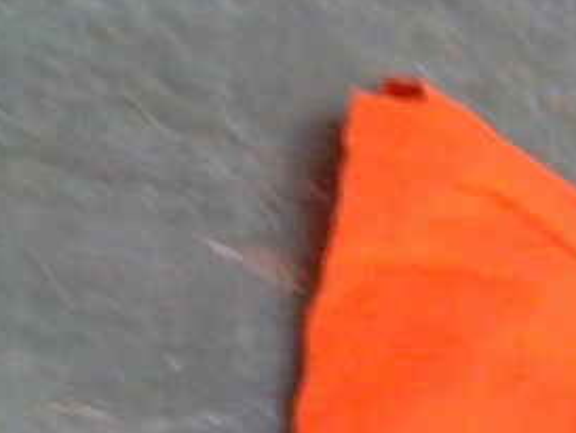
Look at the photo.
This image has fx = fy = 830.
1. Distance of the spot at column 498, row 379 from the lens? Answer in millimeters.
274
2. How much distance separates the camera from the spot at column 391, row 273? Answer in millimeters.
256
3. I'm trying to tell which is farther from the camera, the spot at column 152, row 379 or the spot at column 517, row 286.
spot at column 517, row 286
4. How far does the camera sit from the spot at column 214, row 199? Answer in millimeters.
245
5. Using depth, how far is the spot at column 321, row 91 from the spot at column 214, row 199? Answer in millimeters.
61
6. Could you estimate how far the spot at column 190, row 58 is from the camera? Answer in millimeters.
252
